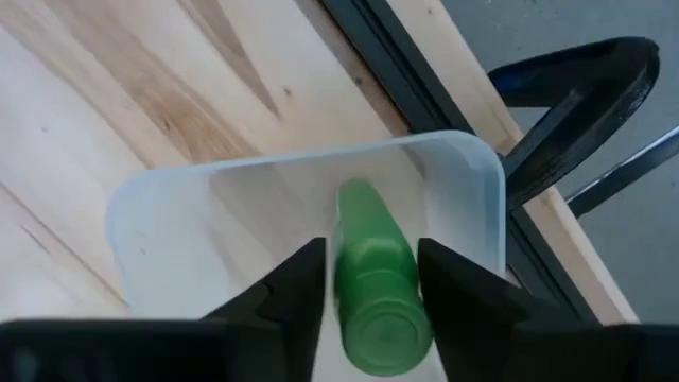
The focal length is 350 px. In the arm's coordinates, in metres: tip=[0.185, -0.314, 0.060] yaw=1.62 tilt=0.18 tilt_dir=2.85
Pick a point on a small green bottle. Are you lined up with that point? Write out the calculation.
Small green bottle: at (383, 314)
Where the gripper would land: (374, 251)
Error right in the picture: about -0.003 m
Error up in the picture: about -0.004 m
Picture right, in the arm's axes = (cos(yaw), sin(yaw)) = (cos(1.62), sin(1.62)) = (-0.049, 0.999)
Picture up, in the arm's axes = (-sin(yaw), cos(yaw)) = (-0.999, -0.049)
Move = error right * picture right + error up * picture up = -0.003 * (-0.049, 0.999) + (-0.004) * (-0.999, -0.049) = (0.004, -0.003) m
New position = tip + move = (0.185, -0.314) + (0.004, -0.003) = (0.189, -0.317) m
Length of the move = sqrt(0.004^2 + (-0.003)^2) = 0.005 m
Lined up (within 0.02 m)? 0.005 < 0.02, so yes
